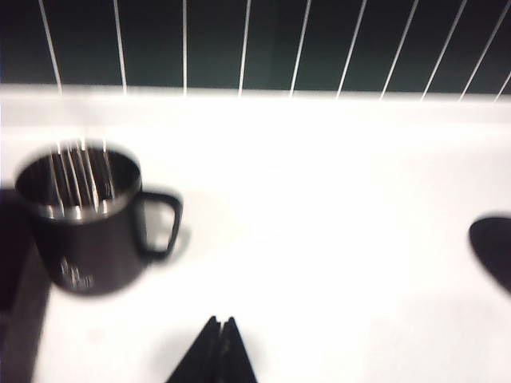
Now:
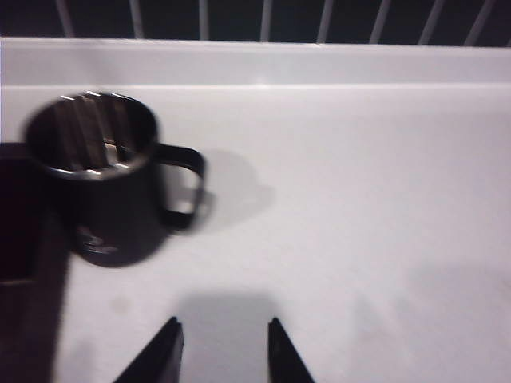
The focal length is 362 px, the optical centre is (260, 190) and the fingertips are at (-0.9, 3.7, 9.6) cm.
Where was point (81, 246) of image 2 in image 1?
[60, 280]
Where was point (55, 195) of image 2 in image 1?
[40, 236]
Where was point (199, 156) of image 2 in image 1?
[175, 196]
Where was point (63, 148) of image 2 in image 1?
[50, 194]
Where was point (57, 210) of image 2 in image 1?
[41, 249]
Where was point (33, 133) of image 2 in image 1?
[22, 182]
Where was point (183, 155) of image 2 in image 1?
[161, 197]
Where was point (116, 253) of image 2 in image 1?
[93, 286]
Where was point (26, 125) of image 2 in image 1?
[18, 175]
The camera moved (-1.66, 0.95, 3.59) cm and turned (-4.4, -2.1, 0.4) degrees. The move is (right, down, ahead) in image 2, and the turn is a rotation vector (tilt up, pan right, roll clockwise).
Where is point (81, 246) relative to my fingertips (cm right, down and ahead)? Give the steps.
Same point in image 1: (60, 280)
Lens distortion: small
With the camera's turn undone = (60, 280) rotated by (4.4, 2.1, -0.4) degrees = (80, 251)
Disparity in y = 251 - 246 = 5 px, too small to triangulate
Depth: about 27.4 cm
Right of the camera: about -13.4 cm
Down from the camera: about 4.2 cm
Offset = (right, down, depth) - fingertips = (-13.4, 4.2, 27.4) - (-0.9, 3.7, 9.6) = (-12.5, 0.5, 17.8) cm
Between the fingers? no
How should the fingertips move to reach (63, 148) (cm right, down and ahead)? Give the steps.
Same point in image 1: (50, 194)
Lens distortion: small, but the point shifts too little to triangulate reliably
Depth: about 26.2 cm
Right of the camera: about -14.1 cm
Down from the camera: about -3.0 cm
Offset = (right, down, depth) - fingertips = (-14.1, -3.0, 26.2) - (-0.9, 3.7, 9.6) = (-13.2, -6.7, 16.6) cm
Between the fingers? no
